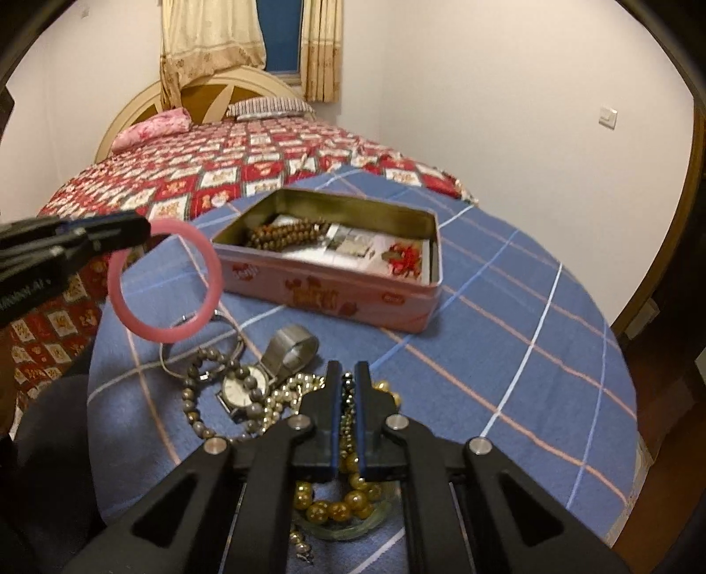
Prompt: From this vantage point, how far off is the surface at (x=184, y=152)?
1) 78.1 cm
2) 129.3 cm
Response: 1) 78.1 cm

Prompt: From this vantage point, how far off is the surface at (x=203, y=166)?
1) 371.9 cm
2) 193.6 cm
3) 100.8 cm
4) 52.5 cm
Response: 4) 52.5 cm

Prompt: From this vantage point, how far off is the surface at (x=419, y=176)?
1) 7.3 cm
2) 14.4 cm
3) 28.3 cm
4) 55.8 cm
Response: 4) 55.8 cm

Prompt: From this vantage point, how far off is the surface at (x=303, y=84)?
1) 167.6 cm
2) 76.6 cm
3) 113.3 cm
4) 51.8 cm
Response: 1) 167.6 cm

Prompt: From this vantage point, how far off is the surface at (x=292, y=365)?
1) 17.0 cm
2) 3.3 cm
3) 9.8 cm
4) 5.7 cm
Response: 1) 17.0 cm

Prompt: From this vantage point, how far off is the surface at (x=276, y=284)?
1) 11.5 cm
2) 21.9 cm
3) 41.4 cm
4) 6.1 cm
Response: 2) 21.9 cm

Prompt: What's the depth of the surface at (x=458, y=203) in this frame?
1) 90.2 cm
2) 131.8 cm
3) 42.3 cm
4) 61.7 cm
Response: 3) 42.3 cm

